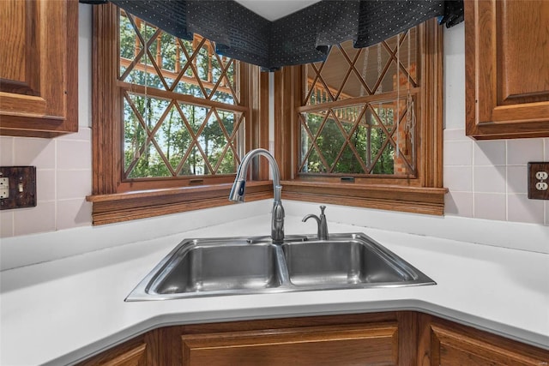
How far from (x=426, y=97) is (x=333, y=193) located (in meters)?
0.68

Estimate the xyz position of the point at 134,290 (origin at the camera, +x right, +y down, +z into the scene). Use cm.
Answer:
(-39, 30, 70)

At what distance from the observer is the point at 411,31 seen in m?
1.35

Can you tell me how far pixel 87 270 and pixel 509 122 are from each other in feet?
4.57

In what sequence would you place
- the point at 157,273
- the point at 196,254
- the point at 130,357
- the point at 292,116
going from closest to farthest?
the point at 130,357 < the point at 157,273 < the point at 196,254 < the point at 292,116

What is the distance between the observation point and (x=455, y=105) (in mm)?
1146

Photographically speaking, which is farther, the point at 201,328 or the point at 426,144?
the point at 426,144

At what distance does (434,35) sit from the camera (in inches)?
46.4

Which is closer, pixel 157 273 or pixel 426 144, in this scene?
pixel 157 273

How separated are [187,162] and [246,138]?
1.58ft

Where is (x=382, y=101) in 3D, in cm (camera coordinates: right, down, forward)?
(62, -47, 146)

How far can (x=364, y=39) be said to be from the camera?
1334 mm

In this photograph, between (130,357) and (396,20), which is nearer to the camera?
(130,357)

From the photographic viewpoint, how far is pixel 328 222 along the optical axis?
1.52 m

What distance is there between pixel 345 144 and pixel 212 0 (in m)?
1.08

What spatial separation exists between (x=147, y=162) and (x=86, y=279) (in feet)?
2.16

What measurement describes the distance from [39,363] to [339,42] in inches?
63.6

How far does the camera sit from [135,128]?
1.24m

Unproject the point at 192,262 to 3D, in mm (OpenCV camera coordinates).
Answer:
(-351, 342, 1092)

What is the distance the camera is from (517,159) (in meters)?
1.01

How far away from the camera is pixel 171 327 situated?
63 cm

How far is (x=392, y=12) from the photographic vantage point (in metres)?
1.23

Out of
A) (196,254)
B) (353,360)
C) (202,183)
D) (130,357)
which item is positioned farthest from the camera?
(202,183)
